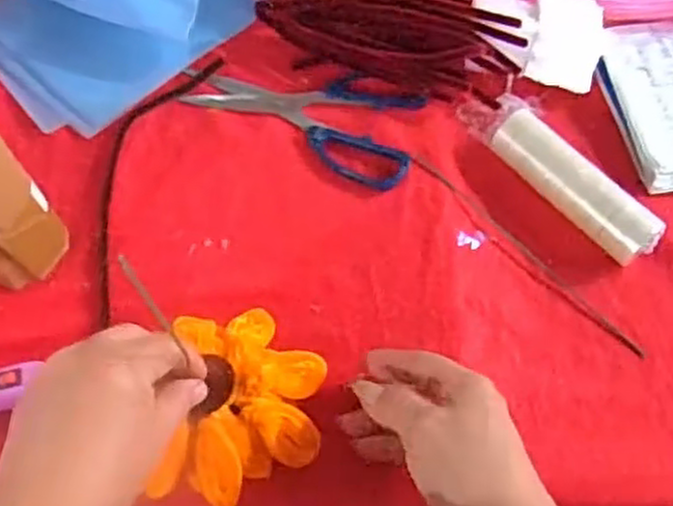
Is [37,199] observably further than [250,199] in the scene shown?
No

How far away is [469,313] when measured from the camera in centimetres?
48.0

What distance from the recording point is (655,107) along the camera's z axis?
53.4 centimetres

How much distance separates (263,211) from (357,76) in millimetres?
126

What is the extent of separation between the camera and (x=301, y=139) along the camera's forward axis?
530 mm

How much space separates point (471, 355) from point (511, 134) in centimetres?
15.7

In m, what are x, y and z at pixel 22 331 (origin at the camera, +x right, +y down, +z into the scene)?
(-0.193, 0.048, 0.474)

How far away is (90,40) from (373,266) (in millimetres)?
285

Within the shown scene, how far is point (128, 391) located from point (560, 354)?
0.867ft

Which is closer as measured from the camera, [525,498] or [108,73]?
[525,498]

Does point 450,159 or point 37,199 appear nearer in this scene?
point 37,199

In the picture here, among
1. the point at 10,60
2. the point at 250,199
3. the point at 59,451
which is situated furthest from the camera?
the point at 10,60

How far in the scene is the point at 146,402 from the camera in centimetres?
35.3

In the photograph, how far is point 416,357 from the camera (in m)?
0.41

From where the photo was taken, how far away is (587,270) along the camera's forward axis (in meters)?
0.50

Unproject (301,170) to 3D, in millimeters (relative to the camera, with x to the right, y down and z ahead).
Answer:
(-24, -57, 522)

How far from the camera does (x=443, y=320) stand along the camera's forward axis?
18.68 inches

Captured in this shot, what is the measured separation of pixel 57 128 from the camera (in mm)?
537

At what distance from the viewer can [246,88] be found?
1.796 ft

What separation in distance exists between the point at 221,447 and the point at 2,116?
0.983 feet

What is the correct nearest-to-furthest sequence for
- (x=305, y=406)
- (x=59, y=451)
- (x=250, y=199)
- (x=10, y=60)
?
(x=59, y=451) < (x=305, y=406) < (x=250, y=199) < (x=10, y=60)

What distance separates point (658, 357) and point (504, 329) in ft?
0.32

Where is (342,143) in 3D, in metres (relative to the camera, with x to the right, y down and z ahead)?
(0.004, -0.076, 0.528)
